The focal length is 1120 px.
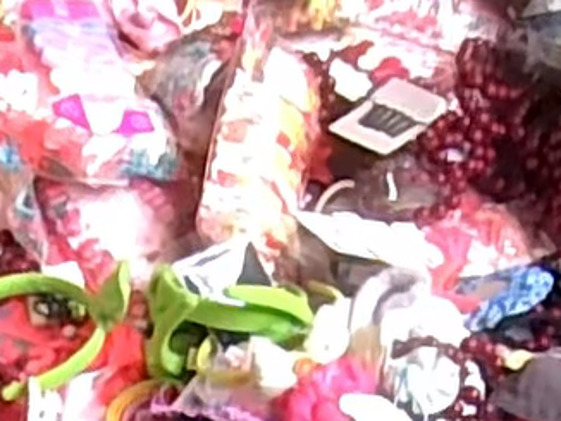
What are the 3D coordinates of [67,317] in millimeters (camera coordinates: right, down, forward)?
(-171, 86, 899)

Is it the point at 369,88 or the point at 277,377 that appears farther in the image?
the point at 369,88

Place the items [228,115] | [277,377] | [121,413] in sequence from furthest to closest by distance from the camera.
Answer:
[228,115], [121,413], [277,377]

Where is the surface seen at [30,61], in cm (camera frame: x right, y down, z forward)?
(-20.6, -12.3, 92.8)

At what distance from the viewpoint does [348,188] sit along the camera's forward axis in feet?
3.26

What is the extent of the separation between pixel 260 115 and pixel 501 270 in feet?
0.80

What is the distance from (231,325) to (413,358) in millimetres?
132

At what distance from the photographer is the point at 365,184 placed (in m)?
0.98

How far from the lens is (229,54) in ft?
3.38

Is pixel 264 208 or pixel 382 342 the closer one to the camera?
pixel 382 342

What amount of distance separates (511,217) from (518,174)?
3.9 centimetres

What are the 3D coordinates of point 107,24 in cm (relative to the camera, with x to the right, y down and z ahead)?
(-15.0, -16.1, 97.9)

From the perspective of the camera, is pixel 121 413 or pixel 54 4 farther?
pixel 54 4

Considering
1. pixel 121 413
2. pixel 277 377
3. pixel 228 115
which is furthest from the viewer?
pixel 228 115

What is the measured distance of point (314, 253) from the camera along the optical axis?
3.124 ft

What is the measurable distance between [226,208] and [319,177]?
5.55 inches

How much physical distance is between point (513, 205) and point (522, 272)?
0.10 m

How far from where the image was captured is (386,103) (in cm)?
98.2

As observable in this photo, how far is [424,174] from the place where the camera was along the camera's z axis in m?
0.97

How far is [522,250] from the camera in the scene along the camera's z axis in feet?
3.22

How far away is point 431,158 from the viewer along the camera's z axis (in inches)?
38.21

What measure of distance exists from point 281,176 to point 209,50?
15.9cm

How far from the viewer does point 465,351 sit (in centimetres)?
83.8
